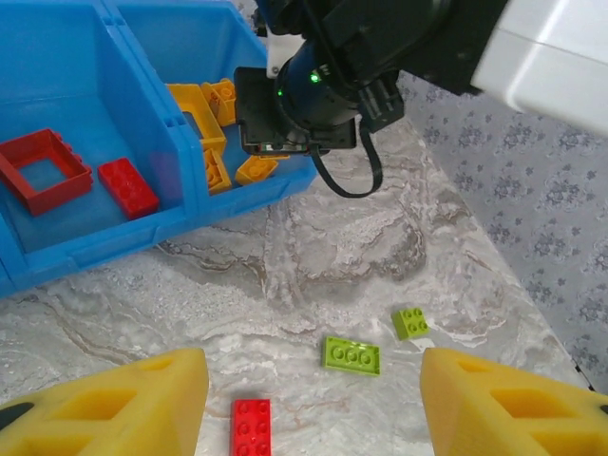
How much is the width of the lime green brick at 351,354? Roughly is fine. 3 cm.
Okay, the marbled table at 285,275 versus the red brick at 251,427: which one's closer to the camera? The red brick.
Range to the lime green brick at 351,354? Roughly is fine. 39 cm.
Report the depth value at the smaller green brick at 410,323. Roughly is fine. 43 cm.
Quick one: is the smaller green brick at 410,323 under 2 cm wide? Nope.
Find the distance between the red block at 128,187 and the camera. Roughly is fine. 38 cm.
